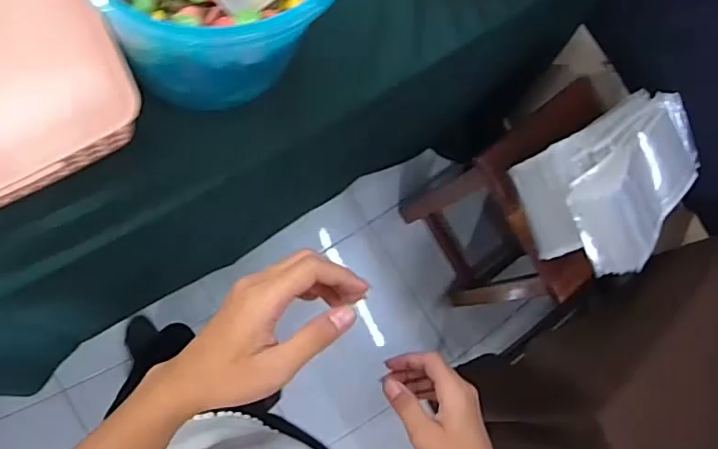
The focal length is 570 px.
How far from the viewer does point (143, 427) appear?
294 mm

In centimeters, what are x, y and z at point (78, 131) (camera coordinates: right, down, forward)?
(-24.9, -7.7, 46.0)

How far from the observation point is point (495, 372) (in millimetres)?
1063

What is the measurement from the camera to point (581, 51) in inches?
40.34

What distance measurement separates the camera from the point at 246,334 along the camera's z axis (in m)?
0.295

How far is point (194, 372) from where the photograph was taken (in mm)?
294

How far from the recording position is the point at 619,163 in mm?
777

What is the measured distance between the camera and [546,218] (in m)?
0.845

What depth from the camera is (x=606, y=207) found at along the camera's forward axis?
0.749 m

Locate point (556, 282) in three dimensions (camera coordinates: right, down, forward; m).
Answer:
(0.329, 0.108, 0.911)

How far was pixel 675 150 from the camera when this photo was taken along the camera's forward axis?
0.828m
